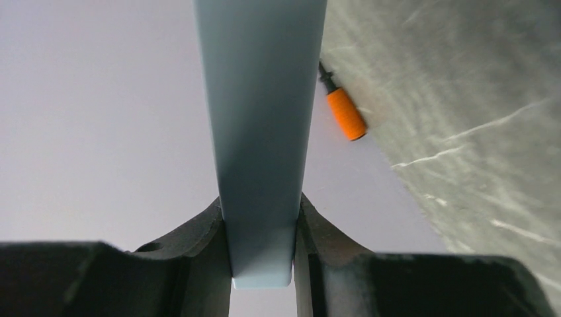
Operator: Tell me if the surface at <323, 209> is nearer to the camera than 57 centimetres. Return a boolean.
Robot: True
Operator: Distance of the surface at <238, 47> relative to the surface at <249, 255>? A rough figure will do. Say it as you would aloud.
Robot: Eight centimetres.
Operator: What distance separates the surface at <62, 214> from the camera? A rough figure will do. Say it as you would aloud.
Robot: Thirty-eight centimetres.
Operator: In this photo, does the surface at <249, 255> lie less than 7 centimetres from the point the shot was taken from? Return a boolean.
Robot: False
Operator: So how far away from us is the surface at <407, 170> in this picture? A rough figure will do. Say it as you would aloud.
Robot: Thirty-one centimetres.
